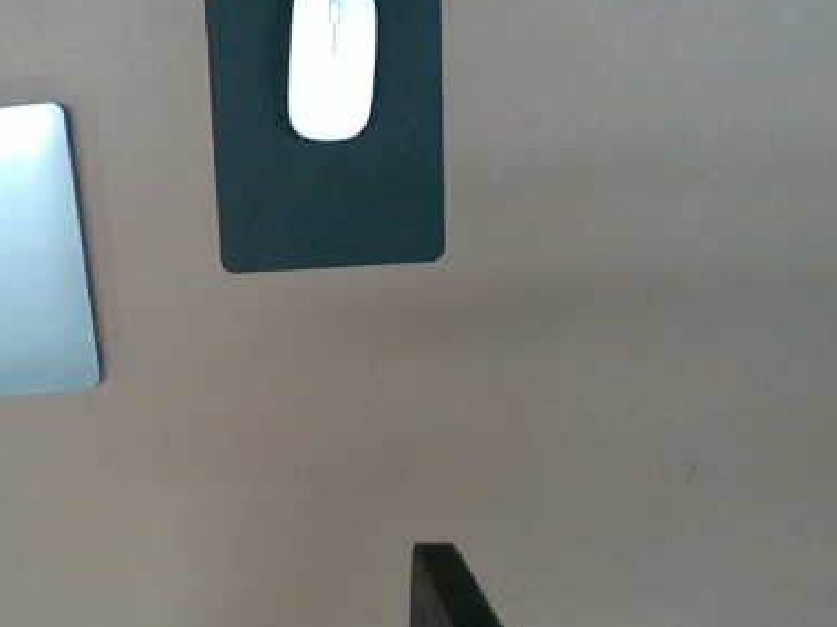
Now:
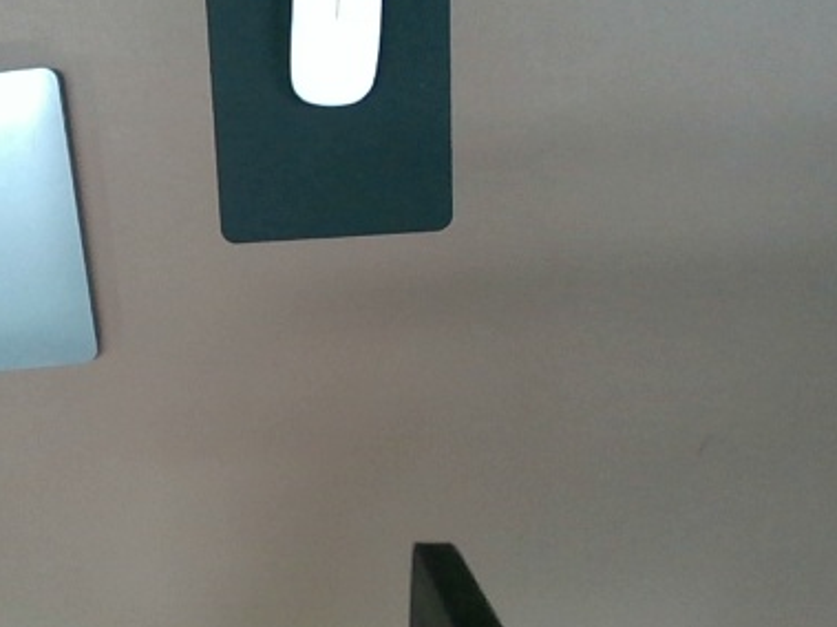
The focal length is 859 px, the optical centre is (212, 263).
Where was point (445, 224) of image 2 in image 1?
[437, 254]
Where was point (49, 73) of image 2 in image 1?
[55, 108]
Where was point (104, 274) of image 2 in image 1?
[107, 303]
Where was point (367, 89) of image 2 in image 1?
[362, 125]
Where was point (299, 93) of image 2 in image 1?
[297, 129]
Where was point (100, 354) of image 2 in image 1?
[103, 380]
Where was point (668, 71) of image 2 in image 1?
[651, 109]
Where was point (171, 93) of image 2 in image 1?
[173, 128]
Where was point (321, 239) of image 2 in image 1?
[318, 269]
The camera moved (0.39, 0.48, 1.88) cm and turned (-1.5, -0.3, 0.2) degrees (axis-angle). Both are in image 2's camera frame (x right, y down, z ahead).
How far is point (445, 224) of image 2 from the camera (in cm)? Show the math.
Same point in image 1: (437, 254)
Lens distortion: small
With the camera's turn undone = (437, 254) rotated by (1.5, 0.3, -0.2) degrees = (442, 231)
Parallax in y = 231 - 224 = 7 px, too small to triangulate
Depth ≈ 61.3 cm
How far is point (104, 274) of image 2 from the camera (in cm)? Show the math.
Same point in image 1: (107, 303)
Lens distortion: small
With the camera's turn undone = (107, 303) rotated by (1.5, 0.3, -0.2) degrees = (112, 281)
Parallax in x = 112 - 104 = 8 px, too small to triangulate
Depth ≈ 62.5 cm
